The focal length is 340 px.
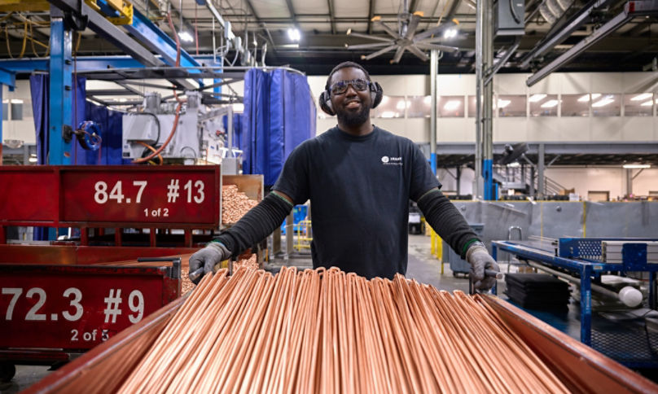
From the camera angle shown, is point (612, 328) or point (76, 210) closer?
point (76, 210)

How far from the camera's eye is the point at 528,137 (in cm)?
1614

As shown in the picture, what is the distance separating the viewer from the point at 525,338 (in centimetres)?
80

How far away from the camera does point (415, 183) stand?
1892 mm

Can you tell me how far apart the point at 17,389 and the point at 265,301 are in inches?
142

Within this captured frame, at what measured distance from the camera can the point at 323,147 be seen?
1928 millimetres

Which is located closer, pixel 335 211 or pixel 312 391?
pixel 312 391

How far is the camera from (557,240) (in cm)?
373

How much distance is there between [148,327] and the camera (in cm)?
73

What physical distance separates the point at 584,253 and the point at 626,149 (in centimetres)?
1711

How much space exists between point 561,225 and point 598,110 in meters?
12.2

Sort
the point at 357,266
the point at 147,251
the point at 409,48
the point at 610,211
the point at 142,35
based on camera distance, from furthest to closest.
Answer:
the point at 409,48 → the point at 610,211 → the point at 142,35 → the point at 147,251 → the point at 357,266

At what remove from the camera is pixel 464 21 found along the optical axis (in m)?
13.5

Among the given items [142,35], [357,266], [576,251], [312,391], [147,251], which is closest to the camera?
[312,391]

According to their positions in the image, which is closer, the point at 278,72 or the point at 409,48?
the point at 278,72

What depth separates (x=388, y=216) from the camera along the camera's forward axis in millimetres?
1825

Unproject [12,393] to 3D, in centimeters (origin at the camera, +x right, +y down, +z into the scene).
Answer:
(-274, 171, 293)

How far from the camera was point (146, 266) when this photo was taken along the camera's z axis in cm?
204

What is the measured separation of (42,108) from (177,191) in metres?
6.01

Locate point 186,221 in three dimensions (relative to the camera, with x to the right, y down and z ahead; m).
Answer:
(-1.22, 0.20, 2.88)

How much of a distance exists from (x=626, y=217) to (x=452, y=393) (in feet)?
32.0

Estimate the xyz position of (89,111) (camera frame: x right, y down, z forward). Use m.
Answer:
(-5.46, -1.94, 7.71)

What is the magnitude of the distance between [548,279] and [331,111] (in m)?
3.83
